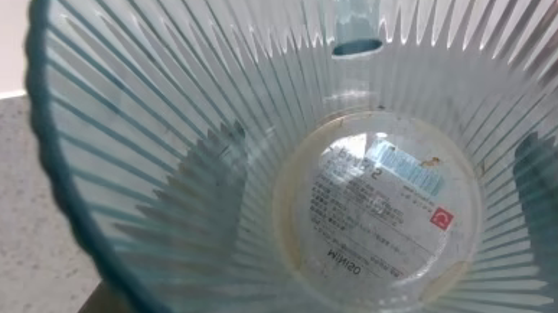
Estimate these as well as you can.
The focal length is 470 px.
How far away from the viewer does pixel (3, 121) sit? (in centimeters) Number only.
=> 39.1
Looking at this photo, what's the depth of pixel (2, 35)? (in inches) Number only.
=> 14.2
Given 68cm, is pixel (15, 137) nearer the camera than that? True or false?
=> true
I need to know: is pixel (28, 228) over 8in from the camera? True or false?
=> true
